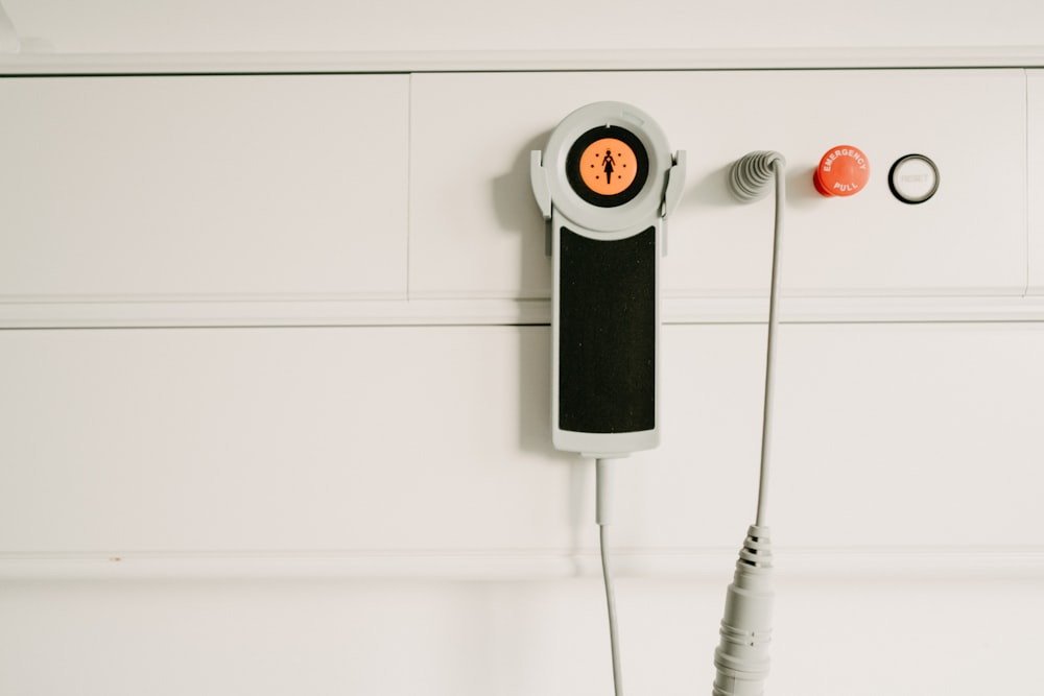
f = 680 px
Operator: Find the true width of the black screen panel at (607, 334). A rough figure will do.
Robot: That'd be about 5 centimetres.
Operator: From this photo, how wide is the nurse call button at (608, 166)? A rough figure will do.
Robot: 4 centimetres or so.
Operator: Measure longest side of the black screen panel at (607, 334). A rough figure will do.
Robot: 10 centimetres end to end.
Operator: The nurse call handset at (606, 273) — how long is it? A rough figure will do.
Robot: 18 centimetres end to end.
